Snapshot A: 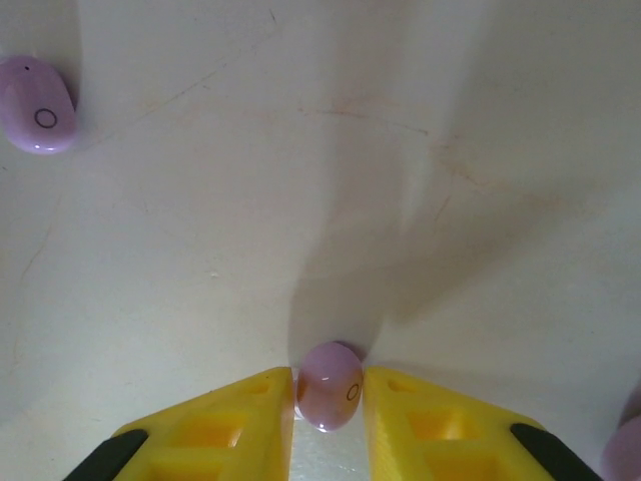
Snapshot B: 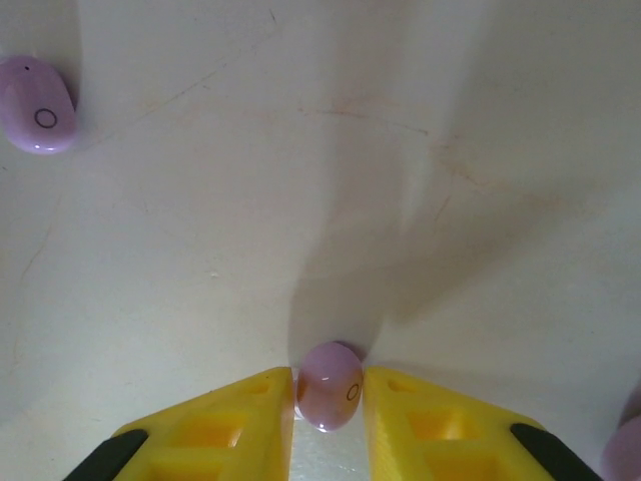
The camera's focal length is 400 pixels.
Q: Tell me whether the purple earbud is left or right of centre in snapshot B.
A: left
